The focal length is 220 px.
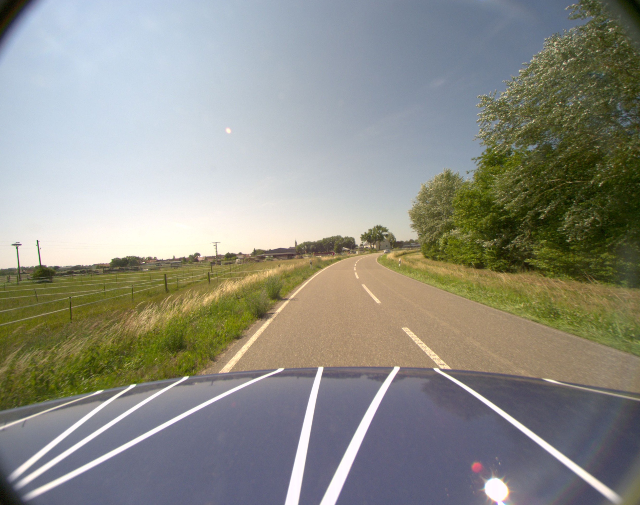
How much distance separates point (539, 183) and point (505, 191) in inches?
89.9

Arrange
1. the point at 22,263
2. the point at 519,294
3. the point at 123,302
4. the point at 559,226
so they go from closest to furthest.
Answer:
the point at 519,294, the point at 559,226, the point at 123,302, the point at 22,263

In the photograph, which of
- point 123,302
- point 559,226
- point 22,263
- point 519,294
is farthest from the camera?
point 22,263

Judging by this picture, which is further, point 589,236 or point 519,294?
point 589,236

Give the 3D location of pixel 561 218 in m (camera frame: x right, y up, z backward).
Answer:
(12.46, 1.87, -11.66)

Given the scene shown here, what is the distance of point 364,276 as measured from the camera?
1449cm

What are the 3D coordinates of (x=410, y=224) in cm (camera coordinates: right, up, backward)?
(1764, 603, -4443)

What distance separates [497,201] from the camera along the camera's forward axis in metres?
17.6

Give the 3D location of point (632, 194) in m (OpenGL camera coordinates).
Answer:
(14.09, 2.73, -10.19)

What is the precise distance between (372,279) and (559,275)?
1139cm

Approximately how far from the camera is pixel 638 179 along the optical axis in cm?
840

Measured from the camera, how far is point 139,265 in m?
79.9

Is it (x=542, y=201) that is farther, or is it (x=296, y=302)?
(x=542, y=201)

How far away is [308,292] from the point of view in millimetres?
9454

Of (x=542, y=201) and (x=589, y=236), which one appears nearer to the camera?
(x=589, y=236)

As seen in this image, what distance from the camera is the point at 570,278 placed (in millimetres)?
12845

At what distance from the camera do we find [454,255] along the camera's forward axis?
2541 cm

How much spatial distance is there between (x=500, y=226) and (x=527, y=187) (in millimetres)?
7216

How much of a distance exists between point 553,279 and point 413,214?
916 inches

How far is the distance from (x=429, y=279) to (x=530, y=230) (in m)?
10.8

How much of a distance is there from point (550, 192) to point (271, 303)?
660 inches

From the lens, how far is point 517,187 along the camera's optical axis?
14.1 metres

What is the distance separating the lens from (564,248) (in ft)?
42.8
